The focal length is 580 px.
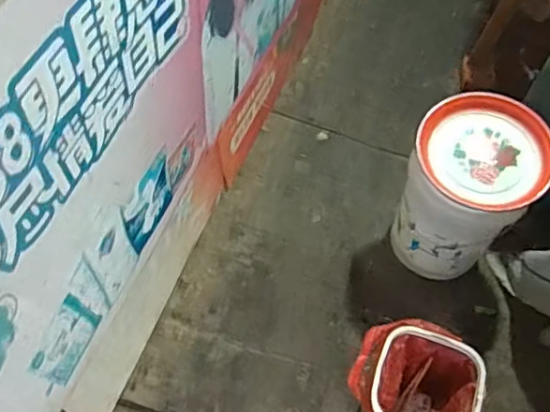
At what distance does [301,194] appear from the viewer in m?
1.827

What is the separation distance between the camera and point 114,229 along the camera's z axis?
44.39 inches

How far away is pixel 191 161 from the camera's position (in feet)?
4.677

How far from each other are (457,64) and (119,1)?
5.290 ft

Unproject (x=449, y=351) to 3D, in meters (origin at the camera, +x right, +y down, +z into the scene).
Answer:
(0.399, 0.333, 1.314)

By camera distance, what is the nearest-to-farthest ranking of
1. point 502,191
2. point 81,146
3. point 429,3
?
point 81,146, point 502,191, point 429,3

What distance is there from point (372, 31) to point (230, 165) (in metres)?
0.892

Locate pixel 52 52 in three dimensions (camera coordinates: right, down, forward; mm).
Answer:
(-285, -196, 762)

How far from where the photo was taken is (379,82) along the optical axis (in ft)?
6.979

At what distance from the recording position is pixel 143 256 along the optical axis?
1.325 metres

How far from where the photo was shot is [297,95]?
2.029 metres

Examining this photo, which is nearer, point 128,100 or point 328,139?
point 128,100

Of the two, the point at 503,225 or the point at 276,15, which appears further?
the point at 276,15

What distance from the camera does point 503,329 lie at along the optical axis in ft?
5.316

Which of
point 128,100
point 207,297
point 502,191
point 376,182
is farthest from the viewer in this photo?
point 376,182

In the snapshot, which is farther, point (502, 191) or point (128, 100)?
point (502, 191)

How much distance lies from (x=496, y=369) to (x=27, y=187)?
4.217 feet

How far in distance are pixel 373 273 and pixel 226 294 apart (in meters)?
0.438

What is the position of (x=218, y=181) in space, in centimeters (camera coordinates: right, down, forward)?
(-16.5, -7.2, 171.5)

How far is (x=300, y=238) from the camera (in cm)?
174.7

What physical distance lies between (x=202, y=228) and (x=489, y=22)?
4.010ft

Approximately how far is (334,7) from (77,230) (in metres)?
1.619

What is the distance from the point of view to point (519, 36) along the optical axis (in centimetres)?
217.4
